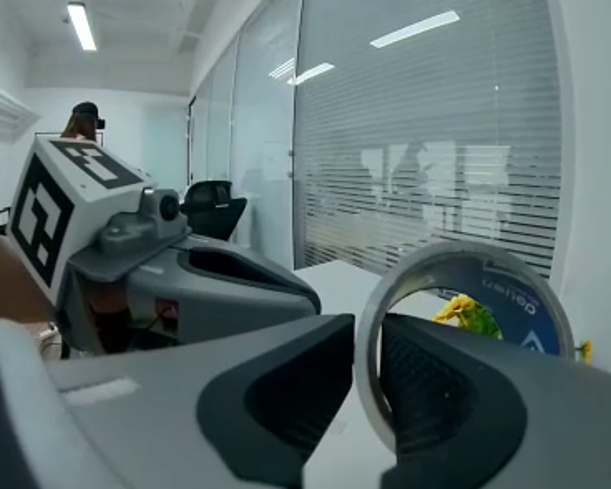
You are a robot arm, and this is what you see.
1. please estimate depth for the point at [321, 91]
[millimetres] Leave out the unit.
944
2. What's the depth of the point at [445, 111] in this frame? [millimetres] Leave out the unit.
521
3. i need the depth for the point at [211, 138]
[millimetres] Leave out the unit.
2801
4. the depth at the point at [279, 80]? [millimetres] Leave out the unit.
1229
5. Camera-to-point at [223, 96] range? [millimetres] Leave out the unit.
2270
